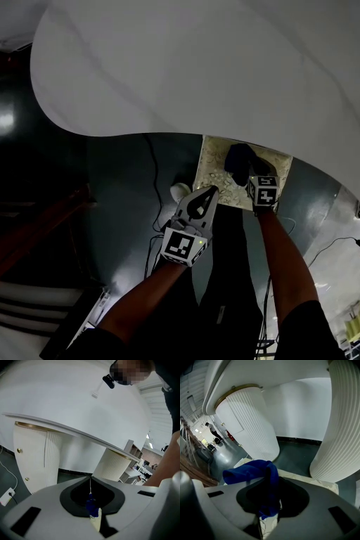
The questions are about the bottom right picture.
From the camera, how far is the spot at pixel (317, 436) in cm? Just the number. Answer: 48.6
Okay, the spot at pixel (259, 415) versus the spot at pixel (238, 436): which one's closer to the camera? Answer: spot at pixel (259, 415)
Between the spot at pixel (247, 444) and the spot at pixel (238, 436), what's the distance in cm? Just the number. Answer: 8.8
At what distance from the camera does the spot at pixel (239, 447) appear in cm? Just the number. Answer: 123.6
So how far away from us is the spot at pixel (247, 444) in this picture in cm? Just the number. Answer: 41.6
